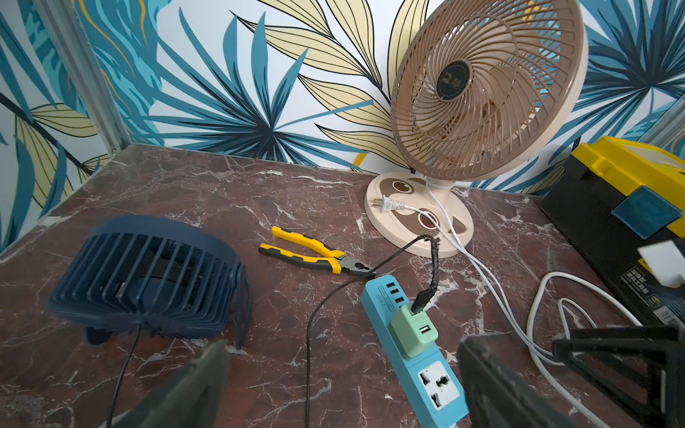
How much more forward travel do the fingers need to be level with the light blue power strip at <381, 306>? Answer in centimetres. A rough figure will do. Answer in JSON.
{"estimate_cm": 16}

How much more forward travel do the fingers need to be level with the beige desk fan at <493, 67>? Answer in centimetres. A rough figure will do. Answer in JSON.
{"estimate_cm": 28}

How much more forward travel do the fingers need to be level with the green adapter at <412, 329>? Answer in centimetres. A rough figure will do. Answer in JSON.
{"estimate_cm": 11}

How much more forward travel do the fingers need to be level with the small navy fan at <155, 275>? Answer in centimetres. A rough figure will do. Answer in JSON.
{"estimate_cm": 8}

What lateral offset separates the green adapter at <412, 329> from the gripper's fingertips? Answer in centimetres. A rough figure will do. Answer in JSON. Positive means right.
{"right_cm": 7}

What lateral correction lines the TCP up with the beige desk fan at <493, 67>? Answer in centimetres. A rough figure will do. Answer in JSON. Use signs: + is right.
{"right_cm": 19}

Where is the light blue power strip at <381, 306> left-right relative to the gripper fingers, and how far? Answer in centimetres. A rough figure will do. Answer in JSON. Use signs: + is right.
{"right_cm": 5}

